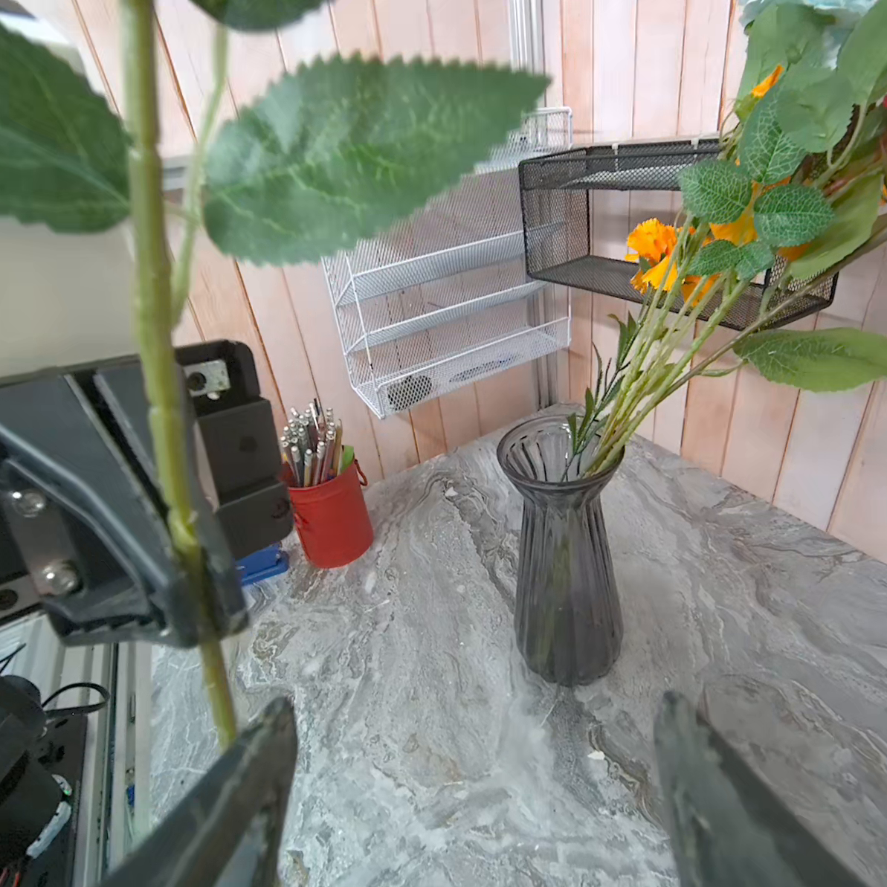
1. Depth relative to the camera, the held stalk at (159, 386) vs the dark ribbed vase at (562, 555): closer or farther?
Closer.
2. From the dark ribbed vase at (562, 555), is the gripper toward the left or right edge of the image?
Left.
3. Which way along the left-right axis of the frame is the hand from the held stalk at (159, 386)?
Right.
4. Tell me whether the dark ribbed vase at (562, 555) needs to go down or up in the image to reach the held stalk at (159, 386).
Up.
